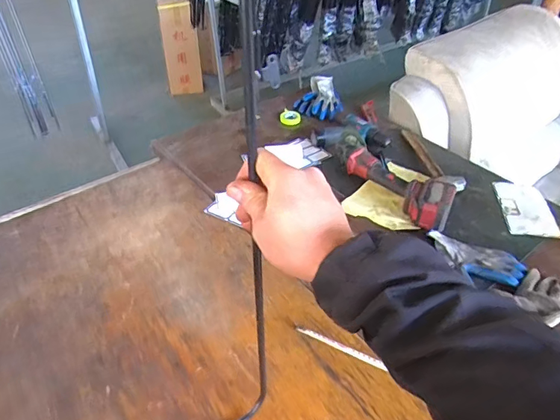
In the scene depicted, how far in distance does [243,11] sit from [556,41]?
4.777ft

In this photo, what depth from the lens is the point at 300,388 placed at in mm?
776

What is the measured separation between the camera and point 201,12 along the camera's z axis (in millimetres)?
2634

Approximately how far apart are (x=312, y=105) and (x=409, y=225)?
0.617 m

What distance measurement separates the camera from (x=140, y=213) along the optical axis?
1.131m

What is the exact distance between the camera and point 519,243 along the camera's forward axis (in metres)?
1.048

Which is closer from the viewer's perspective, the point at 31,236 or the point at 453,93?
the point at 31,236

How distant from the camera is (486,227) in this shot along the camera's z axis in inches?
42.73

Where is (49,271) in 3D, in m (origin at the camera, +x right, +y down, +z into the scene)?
(-0.504, 0.135, 0.984)

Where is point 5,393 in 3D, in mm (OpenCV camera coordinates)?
(-469, 314, 768)

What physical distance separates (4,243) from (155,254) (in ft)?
1.163

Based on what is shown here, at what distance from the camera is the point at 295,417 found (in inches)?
29.08

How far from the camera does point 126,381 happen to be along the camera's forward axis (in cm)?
79.1

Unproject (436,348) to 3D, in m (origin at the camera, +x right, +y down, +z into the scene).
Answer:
(0.108, 0.095, 0.311)

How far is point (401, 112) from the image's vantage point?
1485 mm

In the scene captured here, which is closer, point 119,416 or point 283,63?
point 119,416

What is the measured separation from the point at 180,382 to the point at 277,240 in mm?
515

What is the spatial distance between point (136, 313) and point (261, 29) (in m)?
1.812

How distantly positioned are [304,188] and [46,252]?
2.775 ft

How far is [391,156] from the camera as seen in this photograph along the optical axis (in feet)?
4.200

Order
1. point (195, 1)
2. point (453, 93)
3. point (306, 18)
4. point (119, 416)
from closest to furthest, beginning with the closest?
point (119, 416) → point (453, 93) → point (306, 18) → point (195, 1)

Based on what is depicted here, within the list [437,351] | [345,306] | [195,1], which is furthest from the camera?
[195,1]

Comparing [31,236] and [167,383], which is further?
[31,236]
